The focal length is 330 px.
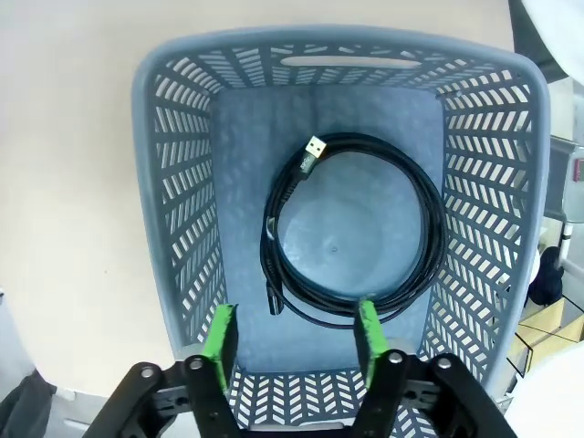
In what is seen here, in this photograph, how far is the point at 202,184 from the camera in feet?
0.762

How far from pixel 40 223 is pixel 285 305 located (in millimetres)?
270

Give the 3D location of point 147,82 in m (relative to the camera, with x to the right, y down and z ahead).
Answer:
(-0.067, -0.066, 0.133)

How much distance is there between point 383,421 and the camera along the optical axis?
0.243 feet

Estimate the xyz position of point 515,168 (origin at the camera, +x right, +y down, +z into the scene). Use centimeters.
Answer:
(14.2, -3.7, 17.5)

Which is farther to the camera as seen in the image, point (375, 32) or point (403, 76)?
point (403, 76)

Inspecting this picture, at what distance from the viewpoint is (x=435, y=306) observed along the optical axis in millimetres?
296

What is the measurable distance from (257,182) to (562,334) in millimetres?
1650

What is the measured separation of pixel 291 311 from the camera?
1.012 ft

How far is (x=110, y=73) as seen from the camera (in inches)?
9.45

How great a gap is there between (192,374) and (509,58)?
8.08 inches

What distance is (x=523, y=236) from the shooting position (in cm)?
17.1

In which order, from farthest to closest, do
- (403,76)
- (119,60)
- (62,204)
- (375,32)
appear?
(62,204), (119,60), (403,76), (375,32)

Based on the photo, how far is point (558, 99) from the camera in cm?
104.9

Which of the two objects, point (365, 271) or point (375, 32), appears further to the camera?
point (365, 271)

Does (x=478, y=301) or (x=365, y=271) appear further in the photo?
(x=365, y=271)

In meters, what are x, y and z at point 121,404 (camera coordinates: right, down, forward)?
(-0.051, 0.053, 0.079)

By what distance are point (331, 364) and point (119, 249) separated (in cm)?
24.5

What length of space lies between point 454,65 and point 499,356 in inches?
7.74

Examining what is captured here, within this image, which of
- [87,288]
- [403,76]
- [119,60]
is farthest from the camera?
[87,288]

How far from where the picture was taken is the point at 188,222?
20.1 centimetres

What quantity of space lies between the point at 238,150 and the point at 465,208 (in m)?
0.191

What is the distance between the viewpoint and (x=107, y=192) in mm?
271
